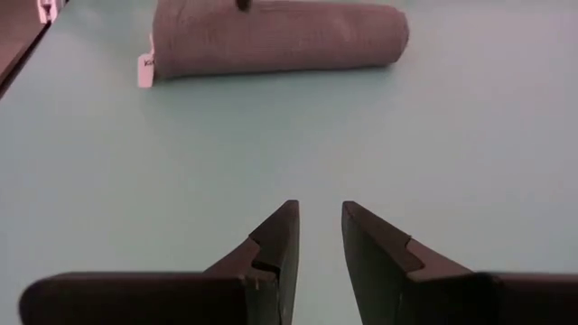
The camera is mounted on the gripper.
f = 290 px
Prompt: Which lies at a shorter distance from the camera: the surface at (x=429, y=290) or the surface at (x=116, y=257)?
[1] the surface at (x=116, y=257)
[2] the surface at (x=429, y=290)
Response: [2]

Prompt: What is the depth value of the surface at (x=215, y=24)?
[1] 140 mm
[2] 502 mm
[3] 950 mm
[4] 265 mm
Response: [4]

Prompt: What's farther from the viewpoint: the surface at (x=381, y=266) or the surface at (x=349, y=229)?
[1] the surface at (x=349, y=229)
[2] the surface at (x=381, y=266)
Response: [1]

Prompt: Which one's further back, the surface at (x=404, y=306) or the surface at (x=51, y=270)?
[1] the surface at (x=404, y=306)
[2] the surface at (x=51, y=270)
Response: [2]

